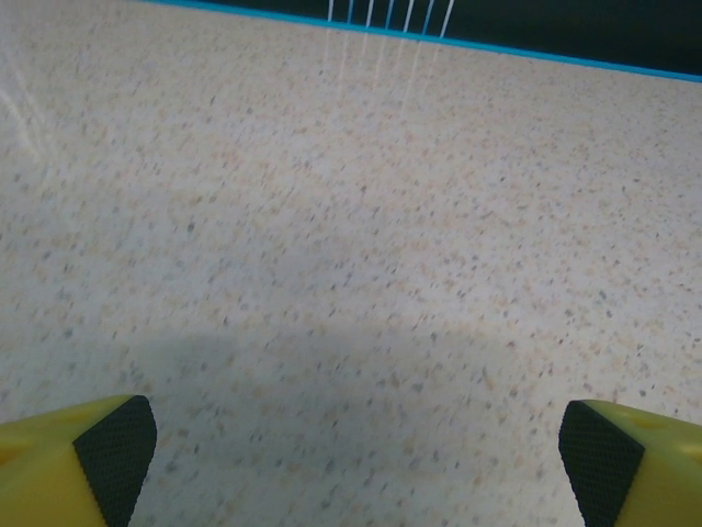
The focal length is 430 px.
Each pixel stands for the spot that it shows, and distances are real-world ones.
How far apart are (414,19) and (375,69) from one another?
0.367 feet

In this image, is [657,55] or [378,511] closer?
[378,511]

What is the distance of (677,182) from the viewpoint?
295 millimetres

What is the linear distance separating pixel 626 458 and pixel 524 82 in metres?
0.356

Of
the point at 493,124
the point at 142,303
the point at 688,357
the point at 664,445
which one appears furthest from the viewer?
the point at 493,124

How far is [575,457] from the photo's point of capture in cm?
8.8

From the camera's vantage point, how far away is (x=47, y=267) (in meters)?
0.184

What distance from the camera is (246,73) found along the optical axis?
306 millimetres

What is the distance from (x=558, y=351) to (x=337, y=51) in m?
0.284

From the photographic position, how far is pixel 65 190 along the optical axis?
21.3 cm

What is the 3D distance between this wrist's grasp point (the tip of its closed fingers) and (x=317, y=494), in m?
0.069

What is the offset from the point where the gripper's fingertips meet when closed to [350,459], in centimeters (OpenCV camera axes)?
(-0.1, 3.6, 5.9)

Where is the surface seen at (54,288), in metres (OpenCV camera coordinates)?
(-0.125, 0.011, 0.178)

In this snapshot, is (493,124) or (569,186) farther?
(493,124)

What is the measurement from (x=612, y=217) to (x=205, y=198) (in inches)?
9.45

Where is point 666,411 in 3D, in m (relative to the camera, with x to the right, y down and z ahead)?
(0.136, 0.064, 0.182)

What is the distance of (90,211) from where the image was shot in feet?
0.679

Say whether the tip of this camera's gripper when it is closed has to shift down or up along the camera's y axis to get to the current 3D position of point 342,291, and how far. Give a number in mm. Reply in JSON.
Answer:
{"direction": "up", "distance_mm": 21}

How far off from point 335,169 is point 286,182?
3.1 cm

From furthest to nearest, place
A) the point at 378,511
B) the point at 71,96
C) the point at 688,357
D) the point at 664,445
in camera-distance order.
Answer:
the point at 71,96, the point at 688,357, the point at 378,511, the point at 664,445

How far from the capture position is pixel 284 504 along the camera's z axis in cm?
14.1

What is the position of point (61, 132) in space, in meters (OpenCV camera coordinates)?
(-0.164, -0.074, 0.239)

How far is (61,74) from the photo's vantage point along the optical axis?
0.900 feet

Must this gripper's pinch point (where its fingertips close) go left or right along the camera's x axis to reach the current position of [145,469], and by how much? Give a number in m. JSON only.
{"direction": "left", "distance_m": 0.046}

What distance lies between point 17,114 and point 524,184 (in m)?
0.305

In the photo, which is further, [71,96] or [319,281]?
[71,96]

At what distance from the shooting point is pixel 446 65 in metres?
0.357
